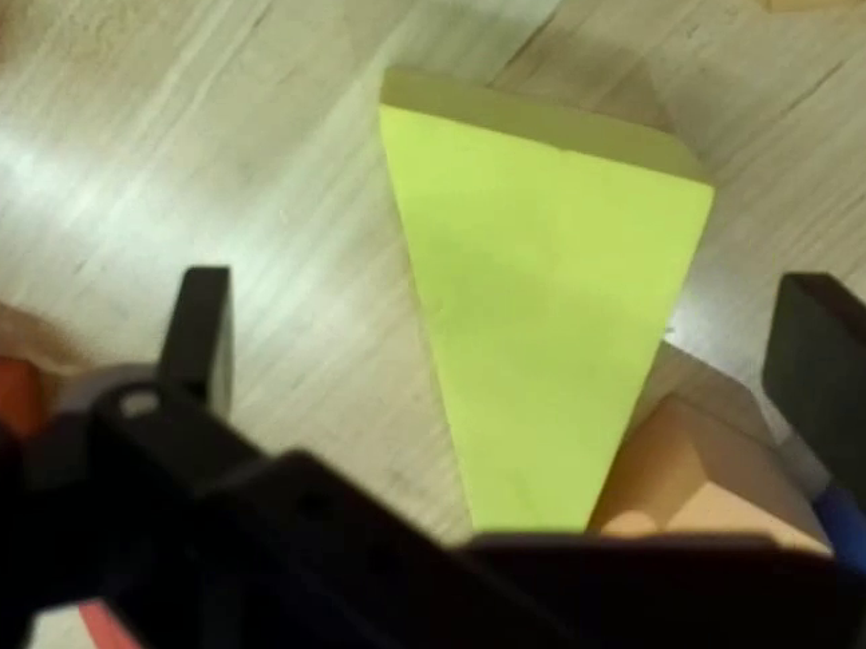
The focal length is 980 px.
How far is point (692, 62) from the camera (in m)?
0.238
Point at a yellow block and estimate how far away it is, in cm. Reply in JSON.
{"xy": [552, 197], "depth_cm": 21.0}
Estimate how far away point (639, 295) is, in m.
0.212
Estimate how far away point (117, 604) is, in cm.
11.4
